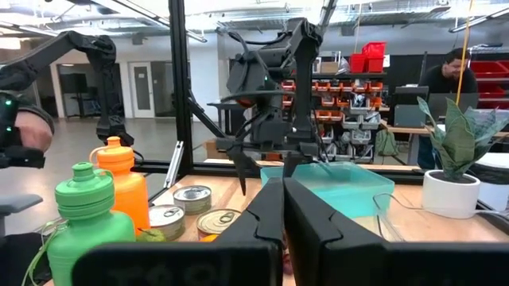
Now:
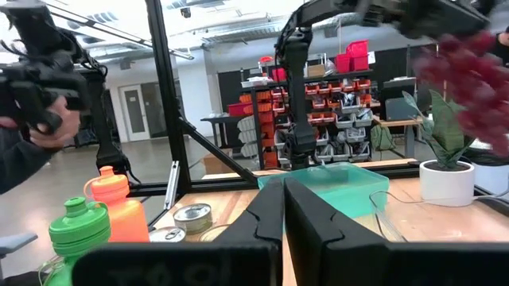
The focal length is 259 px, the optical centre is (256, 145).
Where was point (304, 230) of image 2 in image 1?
on the gripper
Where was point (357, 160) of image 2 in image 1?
[359, 162]
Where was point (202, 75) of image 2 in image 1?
[213, 59]
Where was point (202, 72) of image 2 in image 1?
[214, 56]
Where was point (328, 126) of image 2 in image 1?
[334, 125]
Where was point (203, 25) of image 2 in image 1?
[221, 8]
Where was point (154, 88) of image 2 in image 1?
[164, 67]
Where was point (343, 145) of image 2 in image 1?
[346, 146]
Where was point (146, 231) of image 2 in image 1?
[147, 206]
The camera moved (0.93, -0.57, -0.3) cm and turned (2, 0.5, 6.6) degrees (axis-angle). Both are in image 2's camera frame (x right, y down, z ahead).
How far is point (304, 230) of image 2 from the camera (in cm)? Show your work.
Same point in image 1: it moves with the camera, so can't triangulate
Depth ≈ 7.2 cm
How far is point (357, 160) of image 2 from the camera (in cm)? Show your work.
Same point in image 1: (359, 162)
Lens distortion: small
Corrected for the turn = (359, 162) rotated by (-2, -0.5, -6.6) degrees = (358, 159)
Shift in x = 358 - 357 = 1 px, too small to triangulate
Depth ≈ 227.9 cm
